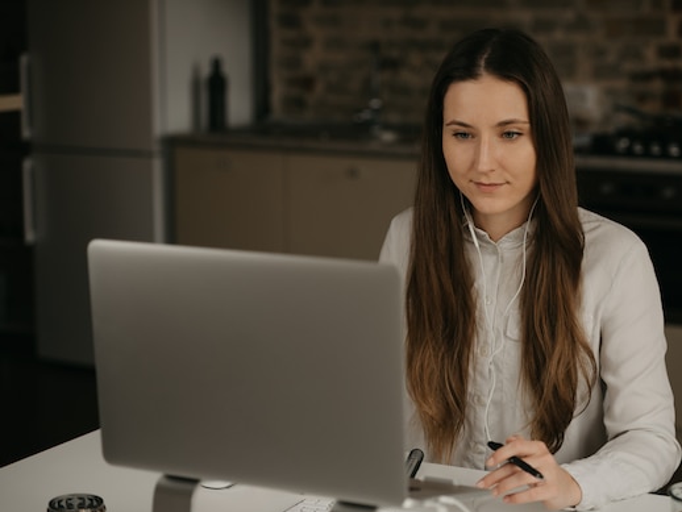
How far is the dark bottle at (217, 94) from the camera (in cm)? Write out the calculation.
Edge pixels: (217, 56), (217, 131)
Real size: about 28.1 cm
Size in pixels = 131 - 56 = 75 px
Focal length: about 1300 px
Distance = focal length * real size / size in pixels = 1300 * 28.1 / 75 = 487.1 cm
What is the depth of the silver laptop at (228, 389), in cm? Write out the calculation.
Edge pixels: (95, 373), (402, 373)
Real size: about 34.3 cm
Size in pixels = 402 - 95 = 307 px
Distance = focal length * real size / size in pixels = 1300 * 34.3 / 307 = 145.2 cm
